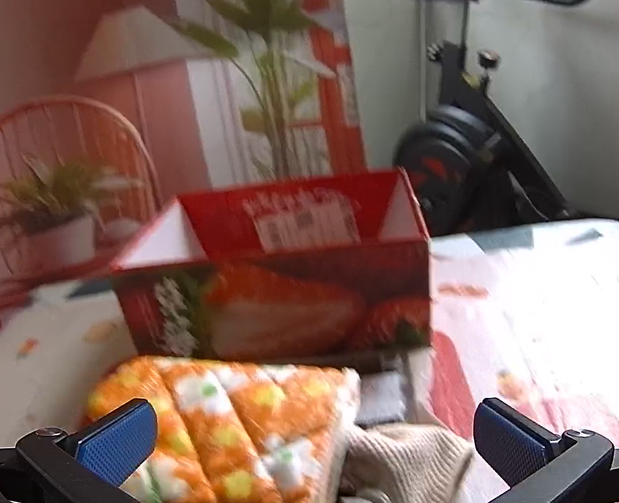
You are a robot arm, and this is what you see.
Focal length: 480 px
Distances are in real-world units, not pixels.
**Tell me how far it is between the spot at pixel [589, 330] and the spot at pixel [294, 38].**
838 mm

**I'd like the distance from the camera to the spot at pixel [229, 143].**
1007 mm

**From the camera's point of view, is the spot at pixel [294, 38] or the spot at pixel [124, 85] farther away?**
the spot at pixel [294, 38]

